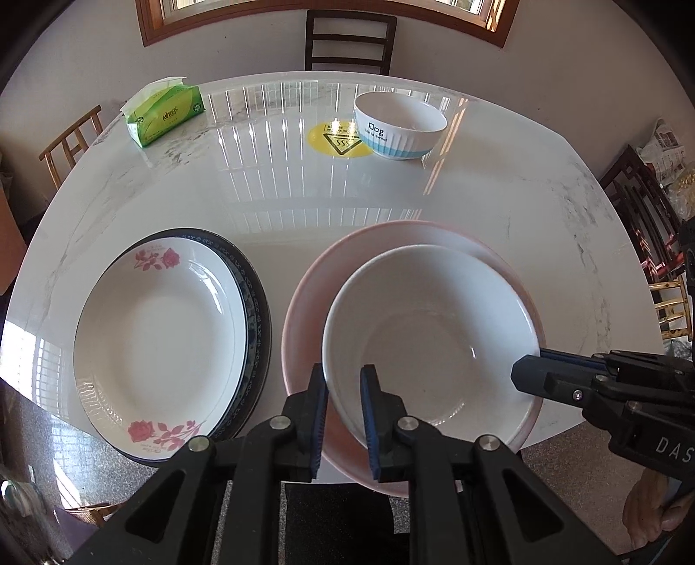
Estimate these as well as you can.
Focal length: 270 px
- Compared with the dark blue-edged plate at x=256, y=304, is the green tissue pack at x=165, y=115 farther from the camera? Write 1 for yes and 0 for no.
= 1
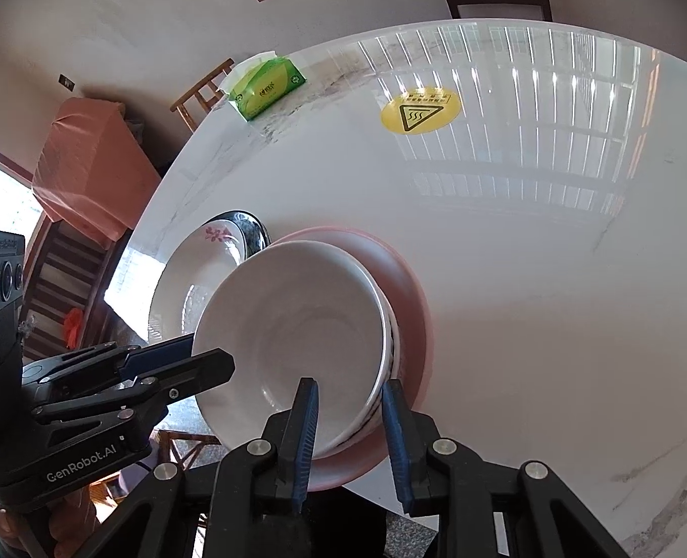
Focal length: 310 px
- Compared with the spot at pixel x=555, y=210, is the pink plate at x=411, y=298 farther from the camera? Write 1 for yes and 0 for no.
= 0
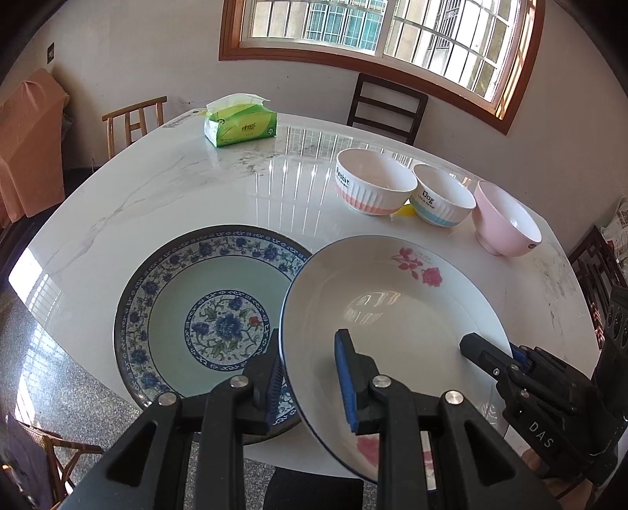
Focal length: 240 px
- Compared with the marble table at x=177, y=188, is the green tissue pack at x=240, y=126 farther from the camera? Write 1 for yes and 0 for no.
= 1
